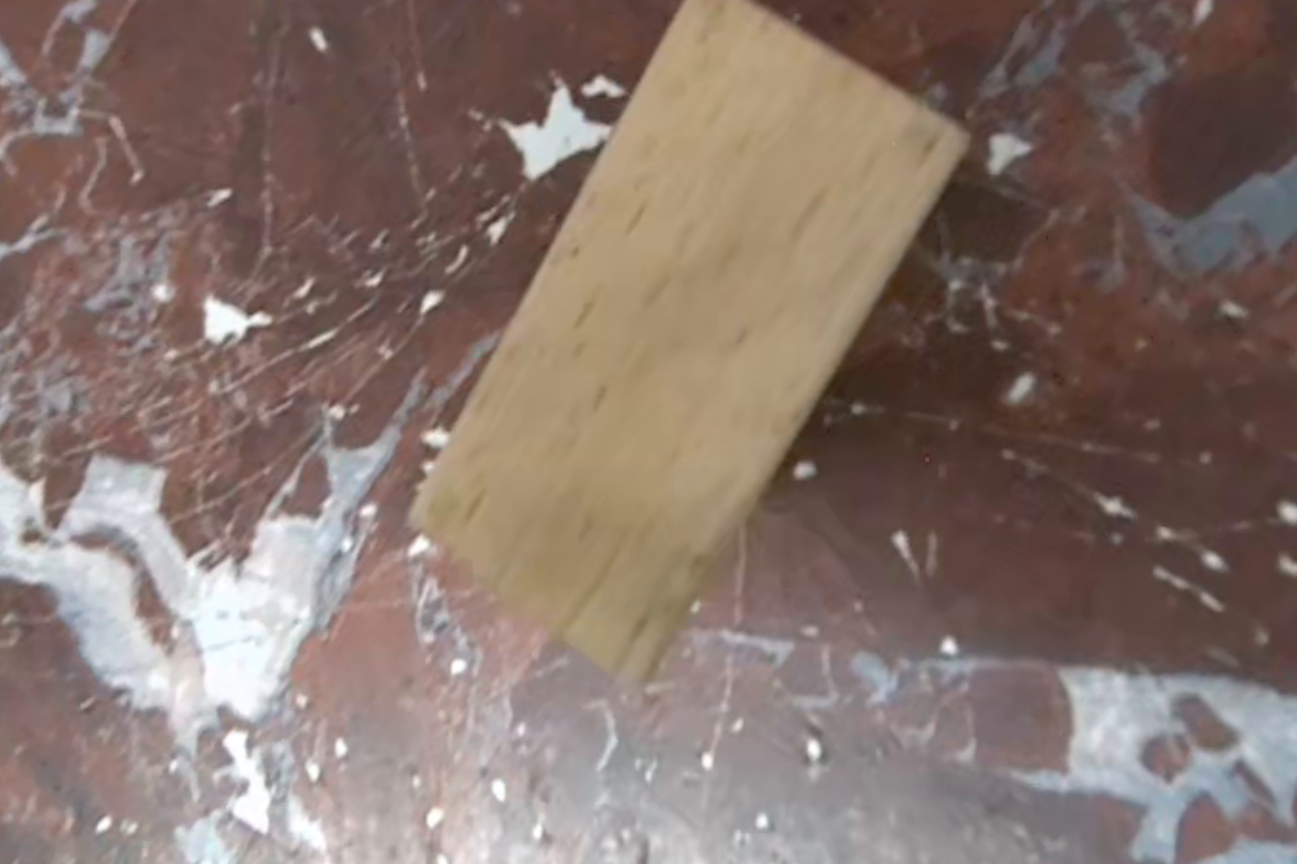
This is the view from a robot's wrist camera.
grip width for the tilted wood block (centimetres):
3.0
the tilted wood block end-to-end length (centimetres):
6.2
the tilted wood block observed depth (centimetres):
12.7
